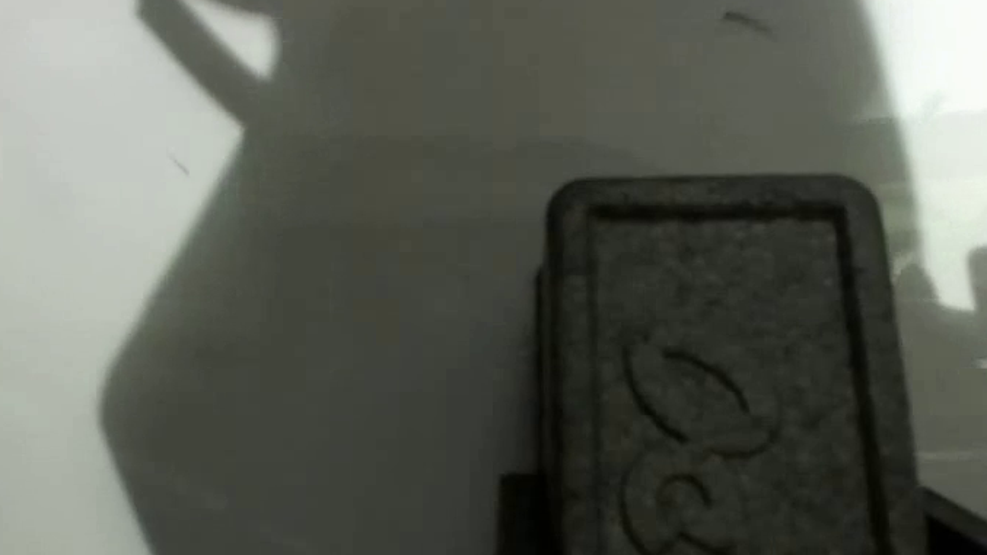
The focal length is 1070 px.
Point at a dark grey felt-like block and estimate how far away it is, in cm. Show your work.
Location: (723, 421)
Edge pixels: (553, 499), (911, 449)
Span in pixels = sqrt((911 - 553)^2 + (499 - 449)^2) = 361 px
True span: about 4.8 cm
Depth = focal length * true span / span in pixels = 1070 * 4.8 / 361 = 14.2 cm
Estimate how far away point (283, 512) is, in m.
0.196
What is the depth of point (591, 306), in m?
0.150
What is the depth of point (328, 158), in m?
0.210
